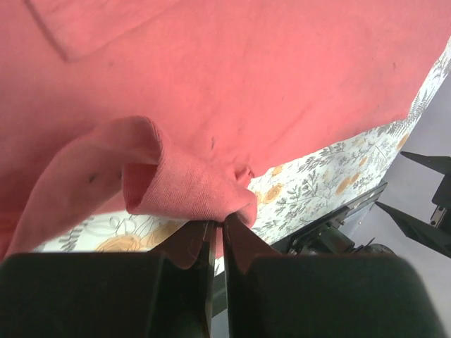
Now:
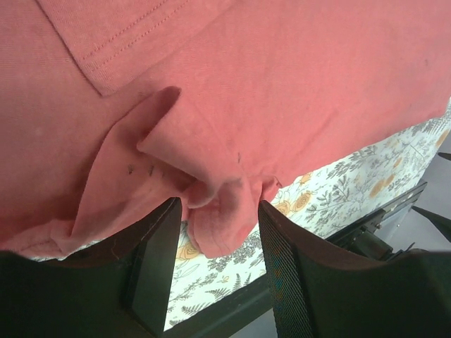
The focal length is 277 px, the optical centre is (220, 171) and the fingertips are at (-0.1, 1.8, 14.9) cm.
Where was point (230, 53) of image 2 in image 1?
[209, 30]
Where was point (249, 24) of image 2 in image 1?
[230, 2]
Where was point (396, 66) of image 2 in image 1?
[367, 65]
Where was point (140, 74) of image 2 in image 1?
[111, 40]
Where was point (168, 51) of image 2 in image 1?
[143, 17]
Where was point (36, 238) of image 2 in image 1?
out of view
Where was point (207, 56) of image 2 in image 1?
[185, 30]
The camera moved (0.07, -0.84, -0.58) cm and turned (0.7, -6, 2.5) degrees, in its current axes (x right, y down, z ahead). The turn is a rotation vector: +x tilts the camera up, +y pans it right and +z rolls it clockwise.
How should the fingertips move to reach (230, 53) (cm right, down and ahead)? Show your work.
Same point in image 1: (209, 30)
Lens distortion: small
With the camera's turn undone = (209, 30) rotated by (-0.7, 6, -2.5) degrees = (232, 34)
Shift in y = 34 - 53 = -19 px
Pixels from centre = 34 - 171 = -137 px
Depth = (focal length × move down - pixels from centre × move ahead) / shift = (277 × (-0.84) - (-137) × (-0.58)) / (-19) = (-232.68 - 79.46) / (-19) = -312.14 / (-19) = 16.4 cm
Right of the camera = (x - centre x) × depth / focal length = (230 - 220) × 16.4 / 277 = 0.6 cm
Down from the camera = (y - centre y) × depth / focal length = (53 - 171) × 16.4 / 277 = -7.0 cm
Offset = (right, down, depth) - fingertips = (0.6, -7.0, 16.4) - (-0.1, 1.8, 14.9) = (0.7, -8.8, 1.5) cm
If I closed now, would that point be between the fingertips? no
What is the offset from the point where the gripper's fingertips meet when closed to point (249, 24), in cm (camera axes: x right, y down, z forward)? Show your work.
Same point in image 1: (230, 2)
Lens distortion: small
With the camera's turn undone = (230, 2) rotated by (-0.7, 6, -2.5) degrees = (252, 4)
Shift in y = 4 - 24 = -20 px
Pixels from centre = 4 - 171 = -167 px
Depth = (focal length × move down - pixels from centre × move ahead) / shift = (277 × (-0.84) - (-167) × (-0.58)) / (-20) = (-232.68 - 96.86) / (-20) = -329.54 / (-20) = 16.5 cm
Right of the camera = (x - centre x) × depth / focal length = (249 - 220) × 16.5 / 277 = 1.7 cm
Down from the camera = (y - centre y) × depth / focal length = (24 - 171) × 16.5 / 277 = -8.8 cm
Offset = (right, down, depth) - fingertips = (1.7, -8.8, 16.5) - (-0.1, 1.8, 14.9) = (1.8, -10.6, 1.6) cm
If I closed now, would that point be between the fingertips? no
